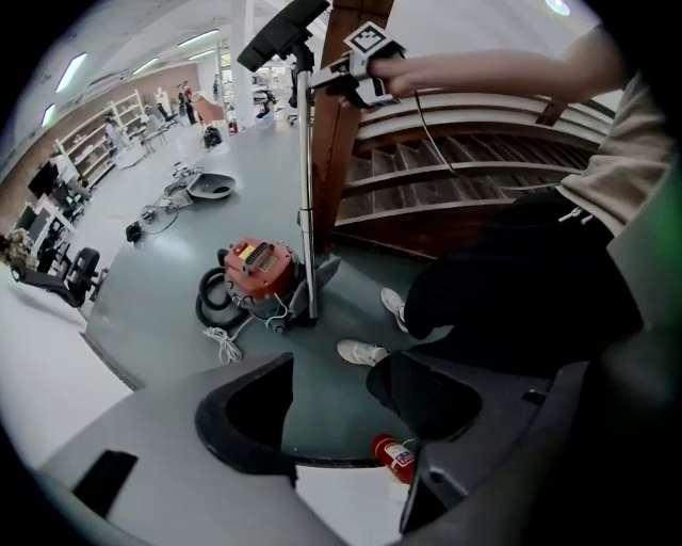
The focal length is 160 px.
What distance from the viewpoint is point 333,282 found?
41.25 inches

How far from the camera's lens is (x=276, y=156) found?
1.645 m

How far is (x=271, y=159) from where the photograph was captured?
1594 mm

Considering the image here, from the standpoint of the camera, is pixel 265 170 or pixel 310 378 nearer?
pixel 310 378

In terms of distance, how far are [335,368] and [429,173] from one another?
1.045m

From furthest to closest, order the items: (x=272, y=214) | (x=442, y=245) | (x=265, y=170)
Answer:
(x=265, y=170) → (x=272, y=214) → (x=442, y=245)

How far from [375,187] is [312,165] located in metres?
0.290

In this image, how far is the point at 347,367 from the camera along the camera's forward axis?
2.671 feet

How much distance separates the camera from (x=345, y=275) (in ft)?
3.559

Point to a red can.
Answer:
(398, 456)

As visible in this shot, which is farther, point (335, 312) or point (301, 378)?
point (335, 312)

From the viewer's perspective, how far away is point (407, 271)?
1.196 meters

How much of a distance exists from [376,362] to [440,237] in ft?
2.870

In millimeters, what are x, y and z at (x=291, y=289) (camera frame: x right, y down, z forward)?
(-190, 57, 599)

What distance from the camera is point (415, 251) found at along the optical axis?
45.29 inches

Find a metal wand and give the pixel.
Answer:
(307,202)

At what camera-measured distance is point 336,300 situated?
992mm

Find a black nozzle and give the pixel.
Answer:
[281,25]

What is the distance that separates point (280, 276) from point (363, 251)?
0.799m

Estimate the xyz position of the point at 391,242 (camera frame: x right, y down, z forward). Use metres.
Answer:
(0.361, -0.230, 1.113)
